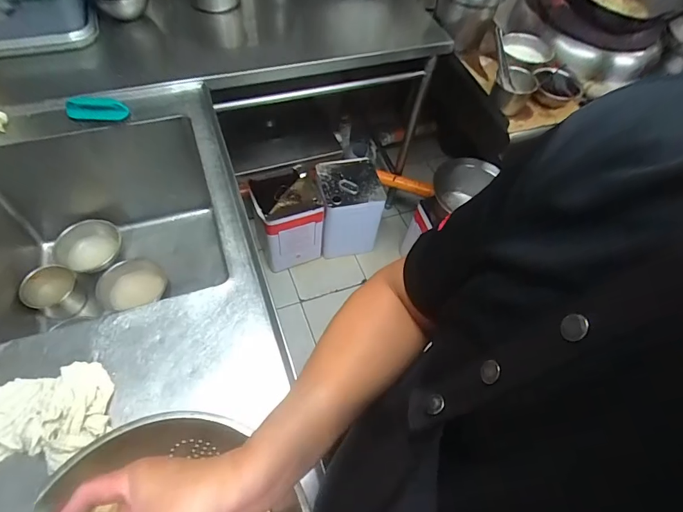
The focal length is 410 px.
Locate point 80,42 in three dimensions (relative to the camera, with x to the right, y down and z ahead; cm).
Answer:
(-72.9, -59.5, 113.4)

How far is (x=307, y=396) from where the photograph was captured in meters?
0.36

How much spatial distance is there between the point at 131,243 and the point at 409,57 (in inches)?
40.91

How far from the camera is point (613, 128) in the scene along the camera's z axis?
0.774ft

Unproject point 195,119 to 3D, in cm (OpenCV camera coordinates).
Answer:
(-37.6, -35.1, 105.0)

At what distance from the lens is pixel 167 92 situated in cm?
103.9

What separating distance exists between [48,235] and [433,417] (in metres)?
1.28

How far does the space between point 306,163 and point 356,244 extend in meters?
0.41

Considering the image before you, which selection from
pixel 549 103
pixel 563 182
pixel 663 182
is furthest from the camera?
pixel 549 103

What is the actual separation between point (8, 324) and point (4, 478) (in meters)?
0.56

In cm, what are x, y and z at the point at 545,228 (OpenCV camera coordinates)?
(12.4, -1.7, 24.8)

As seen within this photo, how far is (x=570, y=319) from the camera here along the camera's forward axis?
21.9cm

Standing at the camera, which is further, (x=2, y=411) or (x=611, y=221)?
(x=2, y=411)

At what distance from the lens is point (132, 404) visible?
634 millimetres

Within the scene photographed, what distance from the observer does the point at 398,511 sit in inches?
10.57

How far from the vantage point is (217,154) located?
38.28 inches

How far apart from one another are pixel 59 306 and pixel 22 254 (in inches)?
9.66

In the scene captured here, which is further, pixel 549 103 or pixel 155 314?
pixel 549 103

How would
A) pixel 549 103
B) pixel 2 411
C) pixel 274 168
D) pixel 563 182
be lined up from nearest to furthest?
1. pixel 563 182
2. pixel 2 411
3. pixel 549 103
4. pixel 274 168

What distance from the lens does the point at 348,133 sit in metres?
1.96

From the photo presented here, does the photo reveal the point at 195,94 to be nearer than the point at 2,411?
No

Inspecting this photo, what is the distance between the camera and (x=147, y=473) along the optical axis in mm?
320

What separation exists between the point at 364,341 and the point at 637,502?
0.781 feet
